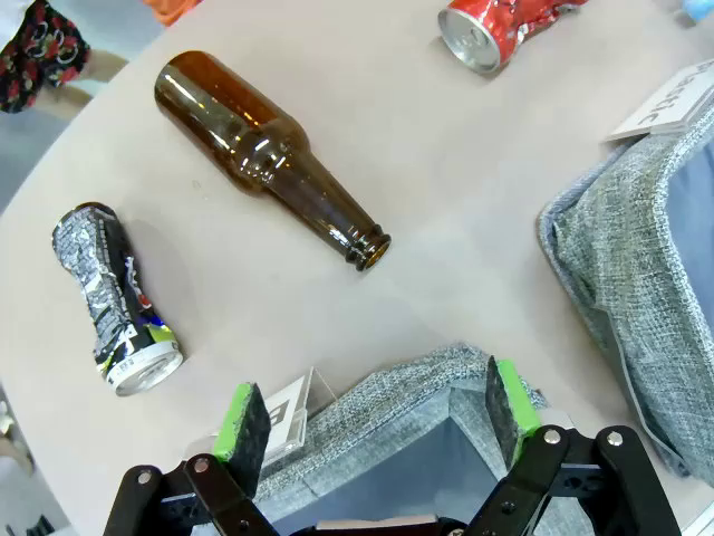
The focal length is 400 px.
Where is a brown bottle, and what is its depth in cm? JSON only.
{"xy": [269, 158], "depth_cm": 21.6}
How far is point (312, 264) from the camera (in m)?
0.253
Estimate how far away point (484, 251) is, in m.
0.238
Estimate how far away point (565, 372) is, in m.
0.223
